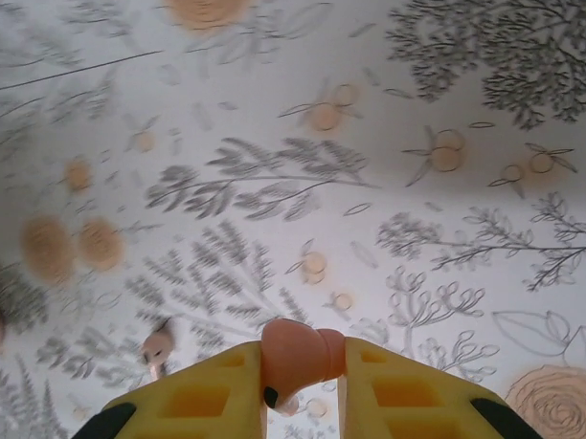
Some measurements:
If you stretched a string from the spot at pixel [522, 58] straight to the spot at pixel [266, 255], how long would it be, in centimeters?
12.0 cm.
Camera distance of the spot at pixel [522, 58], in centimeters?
12.0 cm.
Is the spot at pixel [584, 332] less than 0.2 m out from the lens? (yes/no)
Yes.
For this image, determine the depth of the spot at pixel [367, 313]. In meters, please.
0.155 m.
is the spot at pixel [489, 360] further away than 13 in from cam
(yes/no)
No.
